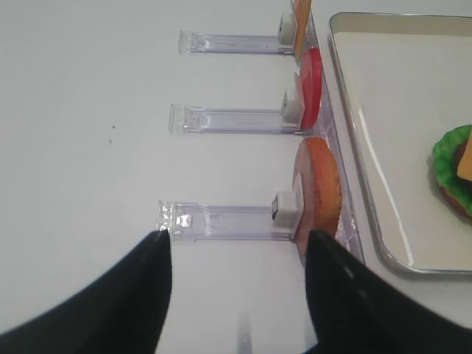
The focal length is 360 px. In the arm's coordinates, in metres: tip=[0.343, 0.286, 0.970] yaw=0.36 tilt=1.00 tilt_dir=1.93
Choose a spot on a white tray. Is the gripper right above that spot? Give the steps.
White tray: at (403, 66)
Where the gripper would land: (236, 345)
Offset right in the picture ~ 0.222 m
Offset up in the picture ~ 0.327 m
Picture right, in the arm's axes = (cos(yaw), sin(yaw)) = (cos(0.36), sin(0.36)) = (0.936, 0.352)
Picture up, in the arm's axes = (-sin(yaw), cos(yaw)) = (-0.352, 0.936)
Move = offset right * picture right + offset up * picture up = 0.222 * (0.936, 0.352) + 0.327 * (-0.352, 0.936) = (0.093, 0.384) m
New position = tip + move = (0.343, 0.286) + (0.093, 0.384) = (0.436, 0.670) m
Distance to move = sqrt(0.093**2 + 0.384**2) = 0.395 m
Lined up (within 0.02 m)? 0.395 >= 0.02, so no
